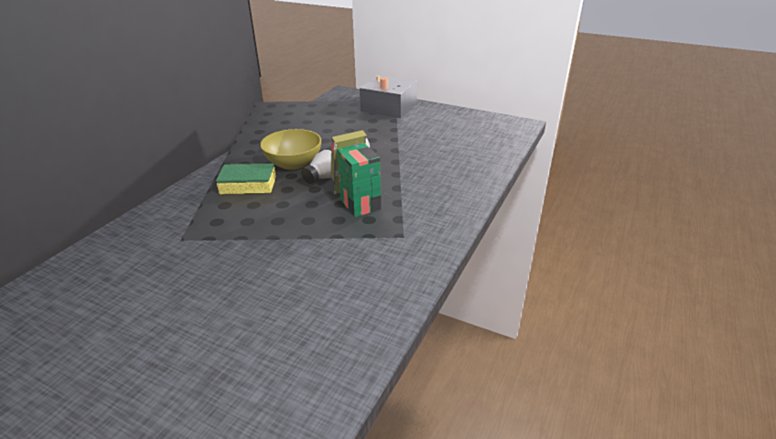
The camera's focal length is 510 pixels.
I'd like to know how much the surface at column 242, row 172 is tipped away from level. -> around 0°
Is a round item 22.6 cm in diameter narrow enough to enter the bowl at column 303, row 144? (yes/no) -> no
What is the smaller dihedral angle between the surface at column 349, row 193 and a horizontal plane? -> around 90°
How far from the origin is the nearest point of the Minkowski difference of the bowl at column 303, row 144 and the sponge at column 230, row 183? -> around 0.7 cm
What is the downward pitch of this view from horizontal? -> around 35°
